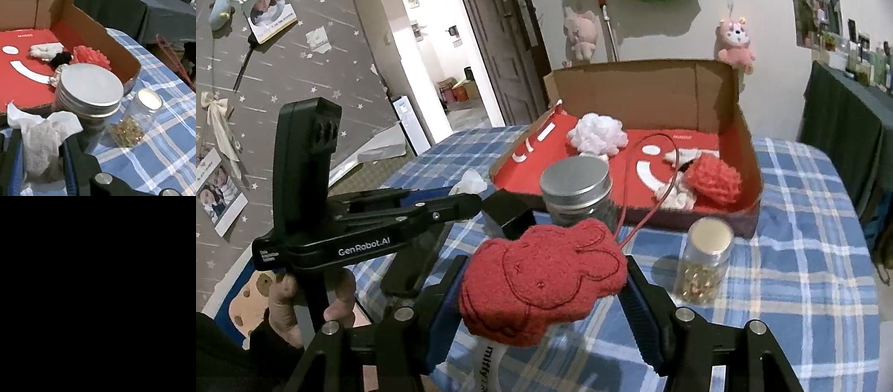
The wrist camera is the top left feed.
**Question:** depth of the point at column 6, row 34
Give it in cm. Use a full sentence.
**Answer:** Seen from the camera, the point at column 6, row 34 lies at a depth of 44.2 cm.

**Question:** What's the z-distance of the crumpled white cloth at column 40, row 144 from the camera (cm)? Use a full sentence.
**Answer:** The estimated depth of the crumpled white cloth at column 40, row 144 from the camera is 10.9 cm.

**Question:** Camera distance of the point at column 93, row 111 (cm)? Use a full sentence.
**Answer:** The z-distance from the camera to the point at column 93, row 111 is 17.7 cm.

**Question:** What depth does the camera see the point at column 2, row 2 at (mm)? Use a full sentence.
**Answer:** From the viewpoint of this photo, the point at column 2, row 2 is 400 mm away.

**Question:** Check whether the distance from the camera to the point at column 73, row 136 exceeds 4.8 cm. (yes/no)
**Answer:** yes

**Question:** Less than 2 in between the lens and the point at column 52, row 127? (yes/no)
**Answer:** no

